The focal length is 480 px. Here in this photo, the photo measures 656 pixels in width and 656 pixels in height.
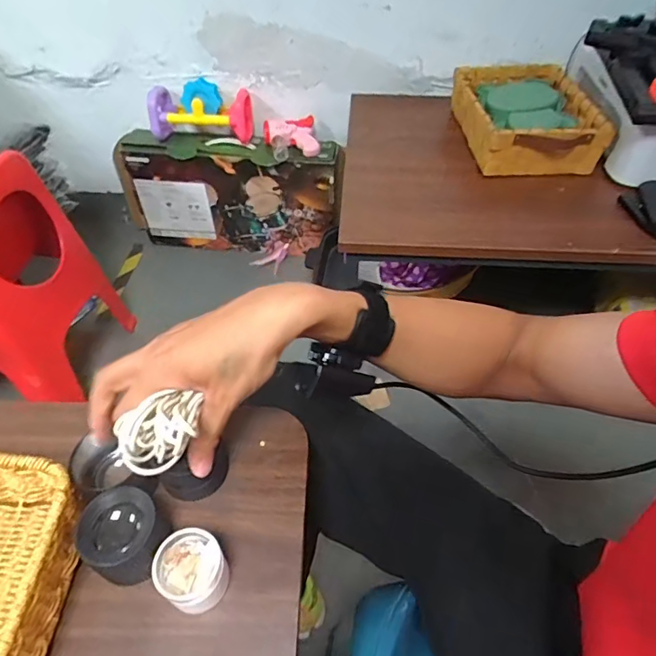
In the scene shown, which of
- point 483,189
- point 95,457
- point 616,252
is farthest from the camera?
point 483,189

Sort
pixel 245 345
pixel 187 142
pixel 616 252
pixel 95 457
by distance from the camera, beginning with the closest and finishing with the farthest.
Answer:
1. pixel 245 345
2. pixel 95 457
3. pixel 616 252
4. pixel 187 142

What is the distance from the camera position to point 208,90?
3.916 ft

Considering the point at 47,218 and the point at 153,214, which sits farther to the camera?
the point at 153,214

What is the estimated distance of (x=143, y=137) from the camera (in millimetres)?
1284

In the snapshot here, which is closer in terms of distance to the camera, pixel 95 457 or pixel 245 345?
pixel 245 345

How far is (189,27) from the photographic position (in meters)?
1.159

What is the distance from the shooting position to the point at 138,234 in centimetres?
157.4

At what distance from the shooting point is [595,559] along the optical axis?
0.481m

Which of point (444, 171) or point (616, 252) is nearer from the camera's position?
point (616, 252)

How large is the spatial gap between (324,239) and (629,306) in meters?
0.814

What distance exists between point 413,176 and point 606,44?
1.511 feet

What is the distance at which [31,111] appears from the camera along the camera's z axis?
133.2cm

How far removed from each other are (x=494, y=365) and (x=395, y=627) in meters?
0.228

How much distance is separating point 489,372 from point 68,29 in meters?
1.352

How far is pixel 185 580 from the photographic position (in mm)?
315

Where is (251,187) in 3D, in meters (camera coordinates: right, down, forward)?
(-0.214, -0.393, 1.339)

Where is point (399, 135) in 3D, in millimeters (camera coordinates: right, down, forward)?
(160, -431, 1070)

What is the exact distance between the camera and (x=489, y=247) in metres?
0.831

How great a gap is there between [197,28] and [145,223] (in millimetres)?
584

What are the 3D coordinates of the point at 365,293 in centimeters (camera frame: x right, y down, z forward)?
(2.9, -2.7, 36.9)

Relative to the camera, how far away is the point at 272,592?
1.098 ft

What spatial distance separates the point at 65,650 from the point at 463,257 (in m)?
0.757
